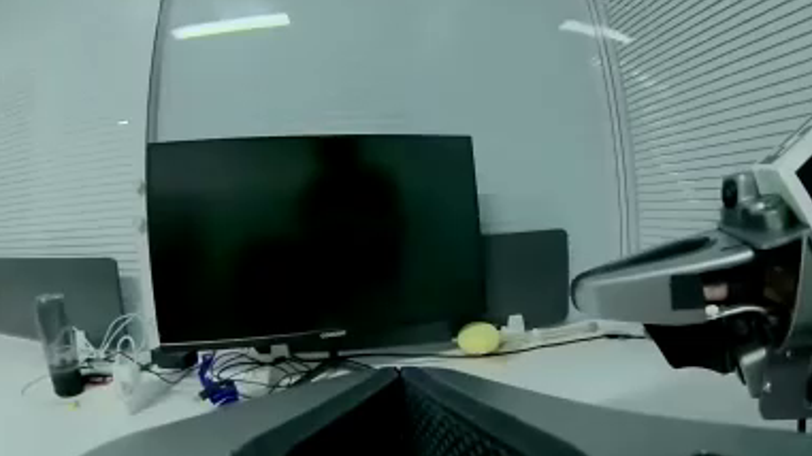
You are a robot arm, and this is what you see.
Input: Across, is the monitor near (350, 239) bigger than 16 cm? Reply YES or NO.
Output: YES
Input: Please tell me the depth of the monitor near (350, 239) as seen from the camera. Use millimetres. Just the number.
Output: 580
